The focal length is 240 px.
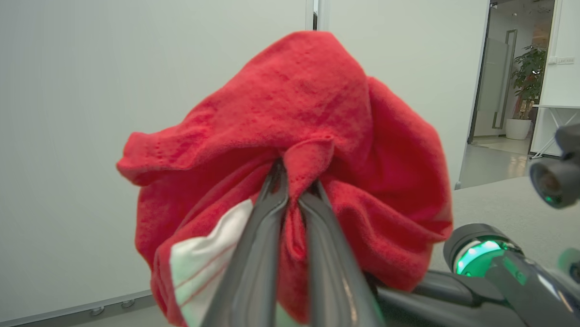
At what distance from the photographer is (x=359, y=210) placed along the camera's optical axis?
84mm

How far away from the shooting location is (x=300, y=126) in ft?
0.273

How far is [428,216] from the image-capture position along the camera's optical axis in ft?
0.301

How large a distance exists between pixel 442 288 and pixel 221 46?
0.714 metres

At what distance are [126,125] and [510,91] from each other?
5.357 meters

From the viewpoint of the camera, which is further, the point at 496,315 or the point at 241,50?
the point at 241,50

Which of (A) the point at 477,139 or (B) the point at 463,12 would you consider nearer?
(B) the point at 463,12

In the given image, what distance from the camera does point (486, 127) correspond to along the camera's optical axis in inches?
151.32

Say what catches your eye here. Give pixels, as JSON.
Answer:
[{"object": "cuff", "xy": [202, 261]}]

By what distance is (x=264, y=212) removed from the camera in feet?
0.229

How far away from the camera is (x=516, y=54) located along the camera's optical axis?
11.788ft

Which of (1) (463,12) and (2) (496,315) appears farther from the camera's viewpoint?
(1) (463,12)

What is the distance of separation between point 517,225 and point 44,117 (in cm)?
116.2

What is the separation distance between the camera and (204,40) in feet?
2.035

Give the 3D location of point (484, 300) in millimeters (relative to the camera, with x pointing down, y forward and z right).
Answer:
(54, 93, 77)

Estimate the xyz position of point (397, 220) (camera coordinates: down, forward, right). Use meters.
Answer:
(0.020, 0.087, 0.039)

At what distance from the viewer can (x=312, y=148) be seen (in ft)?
0.263

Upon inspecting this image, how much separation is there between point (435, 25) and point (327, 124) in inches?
47.70
